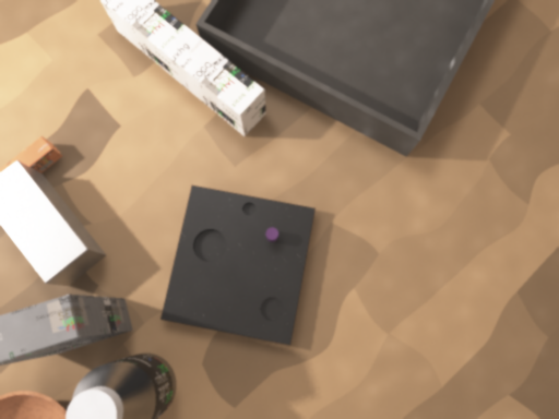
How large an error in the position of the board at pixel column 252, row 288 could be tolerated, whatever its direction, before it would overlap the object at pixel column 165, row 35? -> 5.6 cm.
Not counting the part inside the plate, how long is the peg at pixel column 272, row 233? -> 1.5 cm.
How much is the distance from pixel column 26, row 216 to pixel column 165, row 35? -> 18.6 cm.
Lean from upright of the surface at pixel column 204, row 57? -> 90°.
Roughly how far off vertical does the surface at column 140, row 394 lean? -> 30°.
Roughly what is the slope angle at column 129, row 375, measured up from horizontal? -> 60°.
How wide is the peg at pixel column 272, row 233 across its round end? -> 1.0 cm.
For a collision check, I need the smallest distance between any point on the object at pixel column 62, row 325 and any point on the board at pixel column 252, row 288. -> 2.7 cm.
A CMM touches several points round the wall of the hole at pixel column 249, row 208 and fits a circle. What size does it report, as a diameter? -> 1.1 cm.
